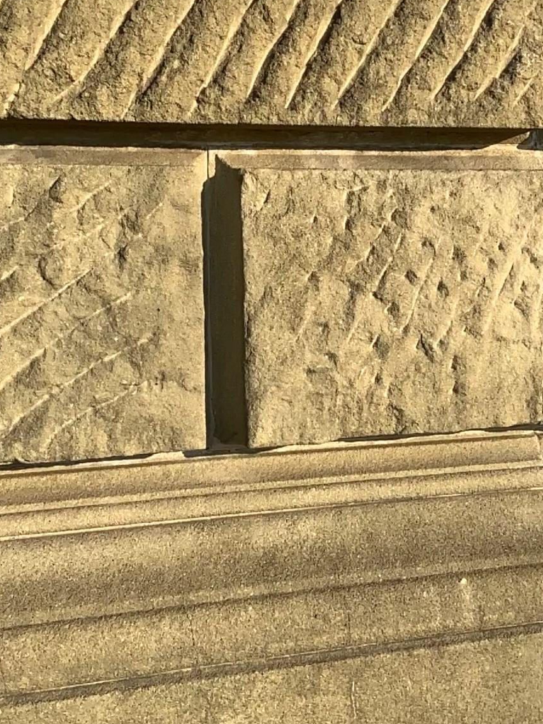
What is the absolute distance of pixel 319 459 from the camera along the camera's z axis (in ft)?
5.64

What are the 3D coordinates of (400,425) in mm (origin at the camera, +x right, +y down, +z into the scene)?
(212, 104, 1671)

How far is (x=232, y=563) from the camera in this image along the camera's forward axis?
1616mm

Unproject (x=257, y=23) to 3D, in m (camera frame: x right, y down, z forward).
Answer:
(-0.02, -0.51, 1.51)

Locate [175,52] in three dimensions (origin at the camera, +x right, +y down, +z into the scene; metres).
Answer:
(-0.14, -0.46, 1.49)

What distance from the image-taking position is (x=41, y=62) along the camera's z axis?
1447mm

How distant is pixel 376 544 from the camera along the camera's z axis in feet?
5.51

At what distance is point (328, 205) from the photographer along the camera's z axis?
160 cm

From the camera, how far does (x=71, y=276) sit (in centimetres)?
150

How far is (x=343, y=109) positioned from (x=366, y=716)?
938mm

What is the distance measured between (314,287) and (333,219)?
0.11 meters

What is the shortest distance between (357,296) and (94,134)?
0.48 meters

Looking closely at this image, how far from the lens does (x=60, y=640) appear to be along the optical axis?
1.49 metres

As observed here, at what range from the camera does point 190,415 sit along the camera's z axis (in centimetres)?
158

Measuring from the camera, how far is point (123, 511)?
5.32 ft
